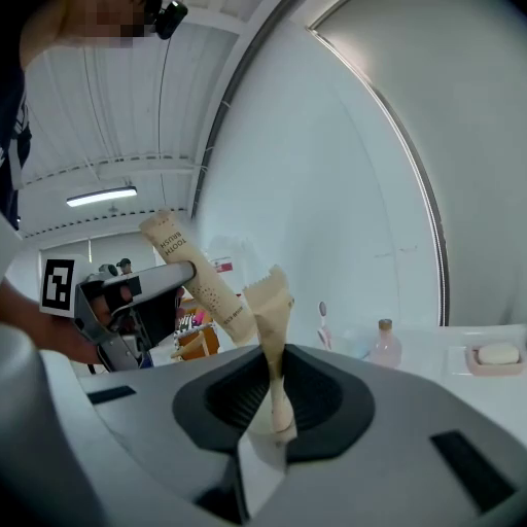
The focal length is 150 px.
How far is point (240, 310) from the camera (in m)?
0.200
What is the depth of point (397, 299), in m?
0.343
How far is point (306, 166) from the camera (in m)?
0.546
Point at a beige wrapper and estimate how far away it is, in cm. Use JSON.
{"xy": [163, 230], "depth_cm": 17.1}
